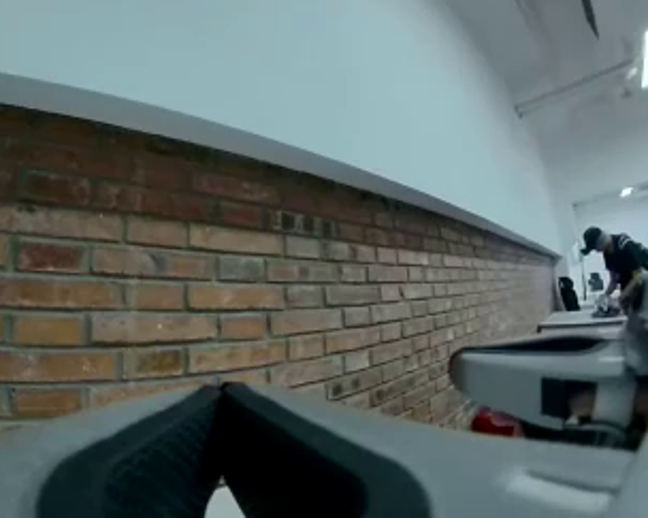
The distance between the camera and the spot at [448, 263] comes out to 140.5 cm.
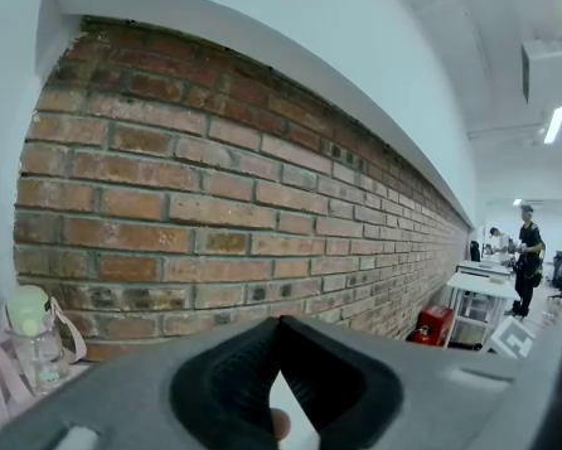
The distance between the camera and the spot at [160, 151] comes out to 30.2 cm.
